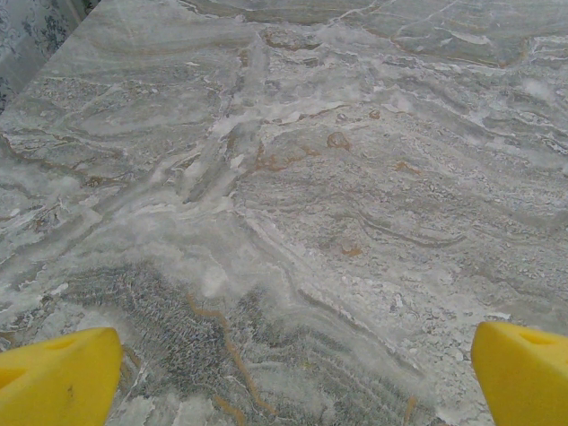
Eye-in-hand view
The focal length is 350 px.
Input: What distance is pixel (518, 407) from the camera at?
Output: 0.075 metres.
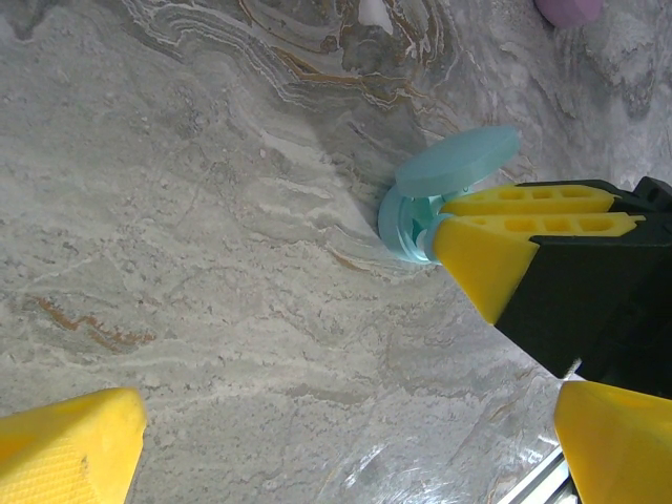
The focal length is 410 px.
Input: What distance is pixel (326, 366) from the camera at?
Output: 0.176 metres.
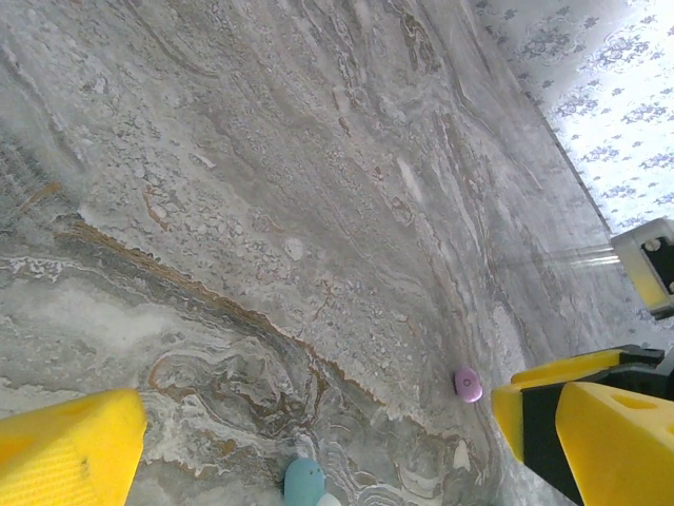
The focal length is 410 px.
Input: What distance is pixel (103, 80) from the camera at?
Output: 0.137 metres.
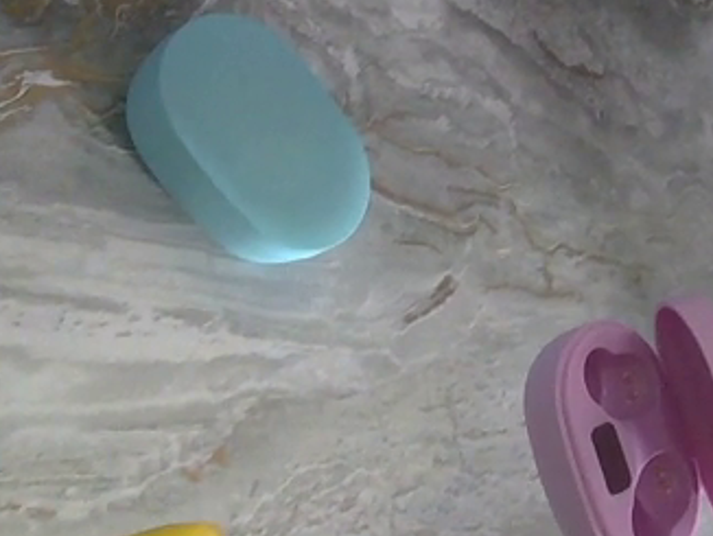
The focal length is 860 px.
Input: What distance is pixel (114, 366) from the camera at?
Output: 0.193 metres.
